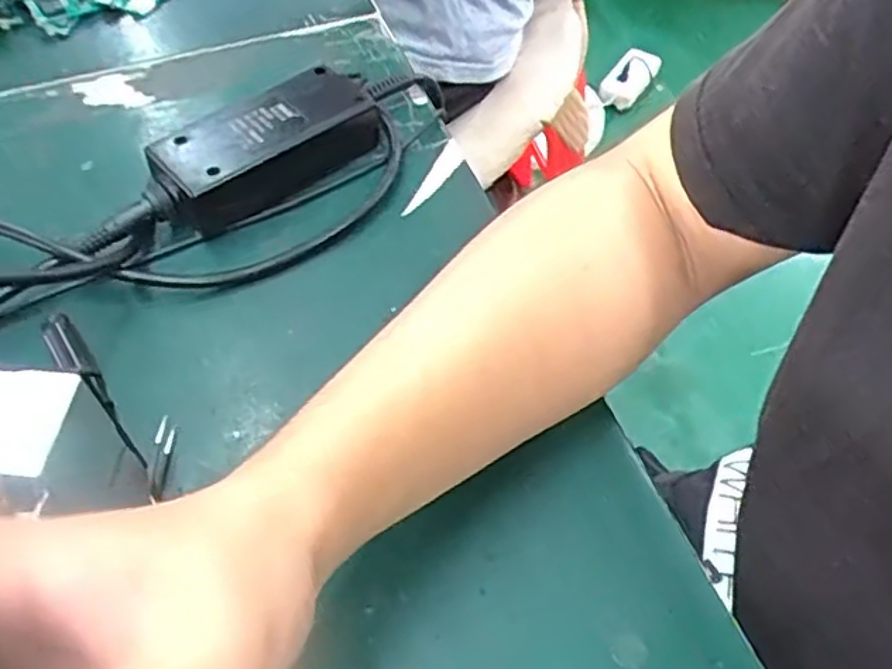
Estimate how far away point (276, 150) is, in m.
0.409
